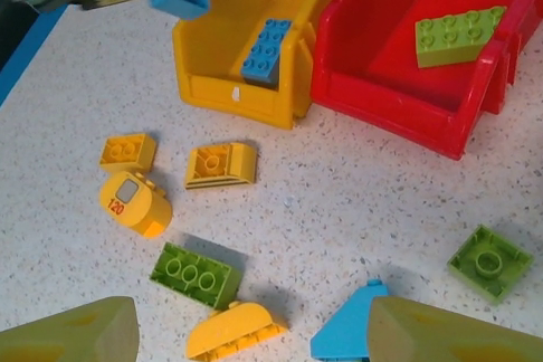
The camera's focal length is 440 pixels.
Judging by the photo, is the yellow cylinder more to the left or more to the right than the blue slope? left
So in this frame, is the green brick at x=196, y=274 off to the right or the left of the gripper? left
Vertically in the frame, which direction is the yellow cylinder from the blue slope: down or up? up
